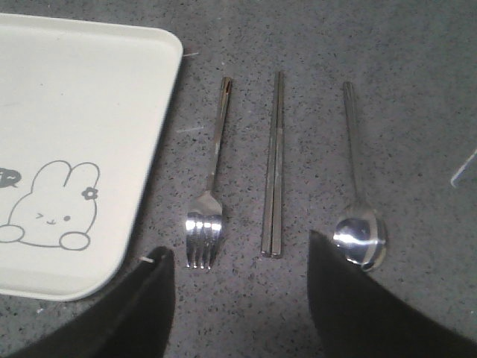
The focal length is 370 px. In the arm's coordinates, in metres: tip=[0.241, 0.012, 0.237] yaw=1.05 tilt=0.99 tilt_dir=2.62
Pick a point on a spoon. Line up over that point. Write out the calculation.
Spoon: at (360, 235)
Going straight down, the gripper lands at: (247, 351)
Gap right in the image ≈ 0.082 m
Gap up in the image ≈ 0.075 m
Image right, in the arm's axes = (cos(yaw), sin(yaw)) = (cos(1.05), sin(1.05)) = (0.498, 0.867)
Image up, in the arm's axes = (-sin(yaw), cos(yaw)) = (-0.867, 0.498)
Move = gap right · image right + gap up · image up = 0.082 · (0.498, 0.867) + 0.075 · (-0.867, 0.498) = (-0.024, 0.108) m
Target = tip + move = (0.241, 0.012) + (-0.024, 0.108) = (0.217, 0.120) m
Length of the move = √((-0.024)² + 0.108²) = 0.111 m
Lined up to begin with (within 0.02 m)? 0.111 ≥ 0.02, so no
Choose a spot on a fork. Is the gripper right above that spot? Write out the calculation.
Fork: at (204, 215)
Going straight down, the gripper lands at: (247, 351)
Gap right in the image ≈ -0.030 m
Gap up in the image ≈ 0.088 m
Image right, in the arm's axes = (cos(yaw), sin(yaw)) = (cos(1.05), sin(1.05)) = (0.498, 0.867)
Image up, in the arm's axes = (-sin(yaw), cos(yaw)) = (-0.867, 0.498)
Move = gap right · image right + gap up · image up = -0.030 · (0.498, 0.867) + 0.088 · (-0.867, 0.498) = (-0.091, 0.018) m
Target = tip + move = (0.241, 0.012) + (-0.091, 0.018) = (0.150, 0.030) m
Length of the move = √((-0.091)² + 0.018²) = 0.093 m
Lined up (within 0.02 m)? 0.093 ≥ 0.02, so no
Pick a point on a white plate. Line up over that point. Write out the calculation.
White plate: at (86, 86)
Going straight down, the gripper lands at: (247, 351)
Gap right in the image ≈ -0.142 m
Gap up in the image ≈ 0.219 m
Image right, in the arm's axes = (cos(yaw), sin(yaw)) = (cos(1.05), sin(1.05)) = (0.498, 0.867)
Image up, in the arm's axes = (-sin(yaw), cos(yaw)) = (-0.867, 0.498)
Move = gap right · image right + gap up · image up = -0.142 · (0.498, 0.867) + 0.219 · (-0.867, 0.498) = (-0.261, -0.014) m
Target = tip + move = (0.241, 0.012) + (-0.261, -0.014) = (-0.020, -0.002) m
Length of the move = √((-0.261)² + (-0.014)²) = 0.261 m
Lined up to begin with (within 0.02 m)? 0.261 ≥ 0.02, so no
